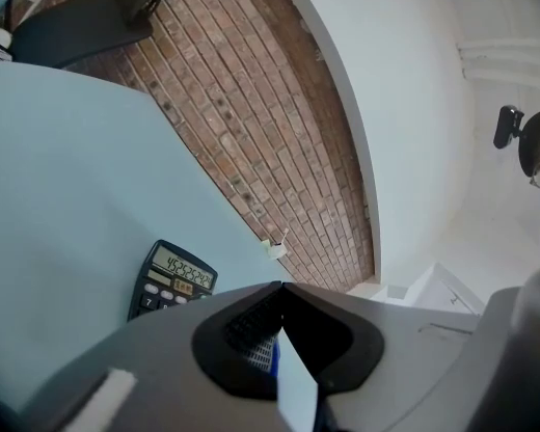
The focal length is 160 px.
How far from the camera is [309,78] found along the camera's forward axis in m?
0.521

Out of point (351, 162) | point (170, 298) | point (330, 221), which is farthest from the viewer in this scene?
point (330, 221)

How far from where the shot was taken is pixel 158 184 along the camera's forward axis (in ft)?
1.003

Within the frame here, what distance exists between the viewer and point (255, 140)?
0.619 m

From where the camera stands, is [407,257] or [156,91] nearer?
[156,91]

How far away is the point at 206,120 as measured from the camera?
1.765ft

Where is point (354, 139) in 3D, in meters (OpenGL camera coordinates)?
(0.407, 0.369, -0.648)

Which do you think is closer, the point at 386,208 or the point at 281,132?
the point at 281,132

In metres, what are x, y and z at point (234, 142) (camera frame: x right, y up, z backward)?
(-0.151, 0.302, -0.604)

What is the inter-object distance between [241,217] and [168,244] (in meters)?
0.594

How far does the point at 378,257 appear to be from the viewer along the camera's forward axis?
1111mm

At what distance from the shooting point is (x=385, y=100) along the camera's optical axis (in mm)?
485

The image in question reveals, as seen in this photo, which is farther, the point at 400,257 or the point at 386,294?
the point at 386,294

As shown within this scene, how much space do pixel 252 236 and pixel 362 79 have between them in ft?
2.824

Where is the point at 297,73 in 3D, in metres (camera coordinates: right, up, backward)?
(0.108, 0.596, -0.505)

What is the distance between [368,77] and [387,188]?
570 millimetres

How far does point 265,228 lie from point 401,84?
3.331ft

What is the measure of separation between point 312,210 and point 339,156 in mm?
328

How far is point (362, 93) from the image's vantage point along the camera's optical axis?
1.526ft

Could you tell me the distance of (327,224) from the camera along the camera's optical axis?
37.13 inches

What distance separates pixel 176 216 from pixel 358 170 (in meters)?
0.899

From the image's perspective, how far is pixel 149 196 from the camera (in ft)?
0.858

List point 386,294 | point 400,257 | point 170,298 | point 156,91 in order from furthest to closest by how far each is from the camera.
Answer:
point 386,294
point 400,257
point 156,91
point 170,298
